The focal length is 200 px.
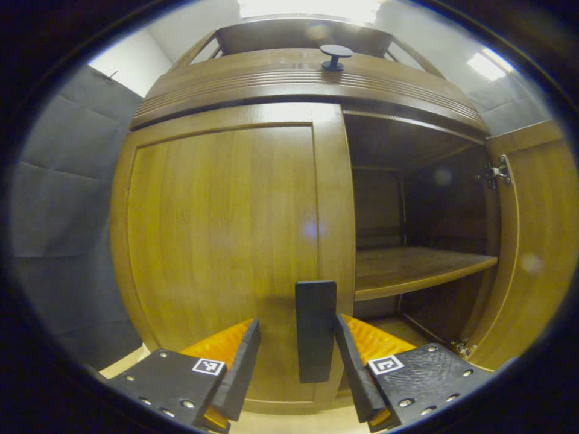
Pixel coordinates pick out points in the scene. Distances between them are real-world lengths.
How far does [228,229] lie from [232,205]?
0.72 inches

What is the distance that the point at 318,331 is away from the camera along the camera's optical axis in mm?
108

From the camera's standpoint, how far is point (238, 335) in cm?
9.3

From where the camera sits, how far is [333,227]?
0.404 feet

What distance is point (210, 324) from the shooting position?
0.12m

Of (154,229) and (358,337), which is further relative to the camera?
(154,229)

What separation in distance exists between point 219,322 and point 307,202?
0.394ft

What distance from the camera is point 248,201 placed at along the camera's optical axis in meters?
0.12

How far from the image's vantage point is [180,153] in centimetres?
13.4

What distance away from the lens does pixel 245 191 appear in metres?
0.12

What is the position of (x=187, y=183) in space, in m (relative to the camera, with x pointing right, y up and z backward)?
(-0.073, 0.028, -0.123)

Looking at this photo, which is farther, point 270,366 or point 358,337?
point 270,366

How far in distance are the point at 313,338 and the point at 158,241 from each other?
0.14 m

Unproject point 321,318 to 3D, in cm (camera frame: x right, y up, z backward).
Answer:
(2.1, -7.6, -11.0)

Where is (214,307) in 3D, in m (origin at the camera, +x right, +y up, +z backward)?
(-0.055, -0.074, -0.119)

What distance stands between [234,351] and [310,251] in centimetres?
8.4

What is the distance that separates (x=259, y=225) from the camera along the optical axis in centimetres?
12.3

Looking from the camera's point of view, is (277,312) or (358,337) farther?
(277,312)

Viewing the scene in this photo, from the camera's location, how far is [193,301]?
11.8 cm

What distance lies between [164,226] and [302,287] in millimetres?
109
